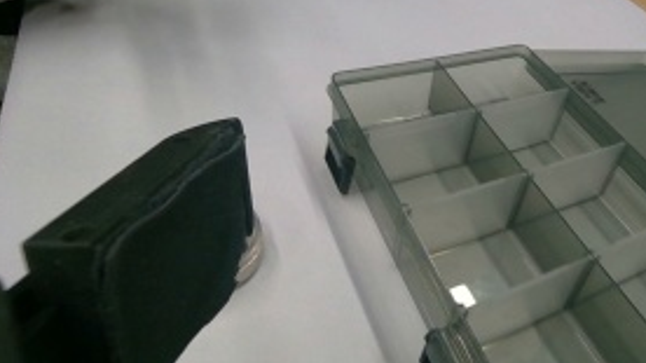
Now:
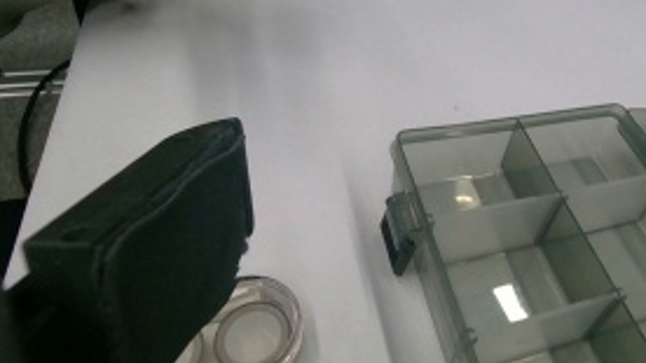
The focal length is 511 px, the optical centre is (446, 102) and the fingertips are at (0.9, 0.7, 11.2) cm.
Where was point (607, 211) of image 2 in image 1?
[522, 131]
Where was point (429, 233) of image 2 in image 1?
[367, 147]
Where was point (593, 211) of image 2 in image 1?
[509, 130]
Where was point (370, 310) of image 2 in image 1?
[323, 225]
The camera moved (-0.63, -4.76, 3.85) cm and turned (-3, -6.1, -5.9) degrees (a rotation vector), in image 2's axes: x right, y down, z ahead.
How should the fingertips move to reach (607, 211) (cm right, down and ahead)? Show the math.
In image 1: (522, 131)
Lens distortion: small
Corrected for the turn = (522, 131) rotated by (3, 6.1, 5.9) degrees = (576, 115)
Parallax in y = 115 - 211 = -96 px
Pixels from centre = 115 - 102 = 13 px
Depth = (focal length · move down - pixels from centre · move ahead) / parallax = (511 · (-4.76) - 13 · 3.85) / (-96) = (-2432.36 - 50.05) / (-96) = -2482.41 / (-96) = 25.9 cm
Right of the camera = (x - centre x) · depth / focal length = (607 - 446) · 25.9 / 511 = 8.2 cm
Down from the camera = (y - centre y) · depth / focal length = (211 - 102) · 25.9 / 511 = 5.5 cm
Offset = (right, down, depth) - fingertips = (8.2, 5.5, 25.9) - (0.9, 0.7, 11.2) = (7.3, 4.8, 14.7) cm
Would closing now pinch that exact spot? no
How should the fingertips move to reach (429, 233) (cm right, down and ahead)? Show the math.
In image 1: (367, 147)
Lens distortion: small
Corrected for the turn = (367, 147) rotated by (3, 6.1, 5.9) degrees = (419, 114)
Parallax in y = 114 - 233 = -119 px
Pixels from centre = 114 - 102 = 12 px
Depth = (focal length · move down - pixels from centre · move ahead) / parallax = (511 · (-4.76) - 12 · 3.85) / (-119) = (-2432.36 - 46.2) / (-119) = -2478.56 / (-119) = 20.8 cm
Right of the camera = (x - centre x) · depth / focal length = (429 - 446) · 20.8 / 511 = -0.7 cm
Down from the camera = (y - centre y) · depth / focal length = (233 - 102) · 20.8 / 511 = 5.3 cm
Offset = (right, down, depth) - fingertips = (-0.7, 5.3, 20.8) - (0.9, 0.7, 11.2) = (-1.6, 4.6, 9.6) cm
Would closing now pinch that exact spot? no
